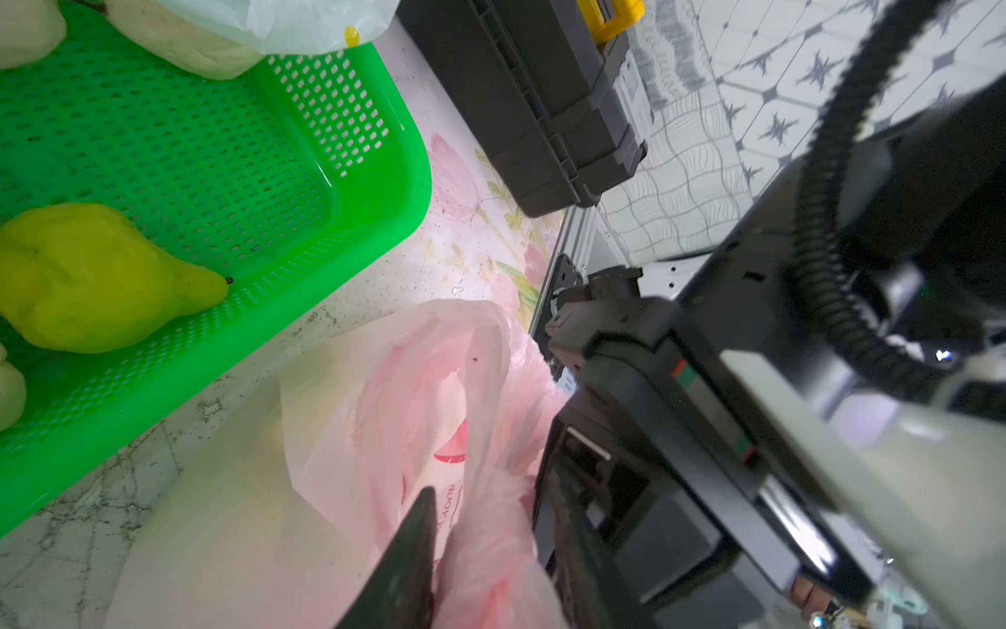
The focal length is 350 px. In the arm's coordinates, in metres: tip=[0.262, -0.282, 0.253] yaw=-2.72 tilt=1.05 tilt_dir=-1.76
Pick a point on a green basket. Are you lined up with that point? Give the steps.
Green basket: pixel (267, 171)
Going straight down, the gripper lands at: (459, 498)
Offset right in the image ~ -0.035 m
Offset up in the image ~ 0.205 m
Image right, in the arm's axes = (cos(yaw), sin(yaw)) = (cos(-2.72), sin(-2.72)) = (-0.912, -0.409)
Image up, in the arm's axes = (-sin(yaw), cos(yaw)) = (0.409, -0.912)
Move = offset right * image right + offset up * image up = -0.035 * (-0.912, -0.409) + 0.205 * (0.409, -0.912) = (0.116, -0.173) m
Target = tip + move = (0.262, -0.282) + (0.116, -0.173) = (0.378, -0.455) m
Length of the move = sqrt(0.116**2 + (-0.173)**2) = 0.208 m
Lined up (within 0.02 m)? 0.208 >= 0.02, so no
